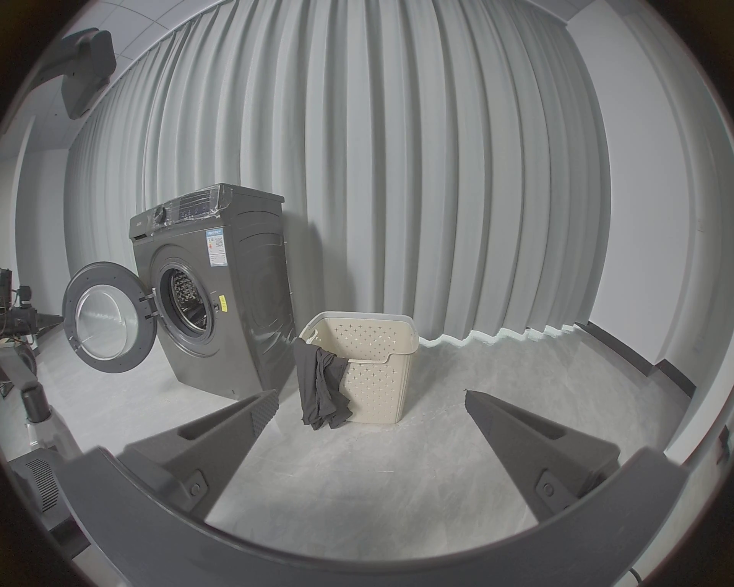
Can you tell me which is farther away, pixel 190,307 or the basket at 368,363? Looks like pixel 190,307.
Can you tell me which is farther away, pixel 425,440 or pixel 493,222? Looks like pixel 493,222.
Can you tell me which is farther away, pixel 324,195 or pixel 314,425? Looks like pixel 324,195.
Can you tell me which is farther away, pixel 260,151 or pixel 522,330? Looks like pixel 522,330.
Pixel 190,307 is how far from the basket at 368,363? Close to 96.4 cm.
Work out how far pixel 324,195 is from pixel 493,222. I'd say 93.0 cm.
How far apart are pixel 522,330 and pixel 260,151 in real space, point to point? They're about 199.2 cm apart.
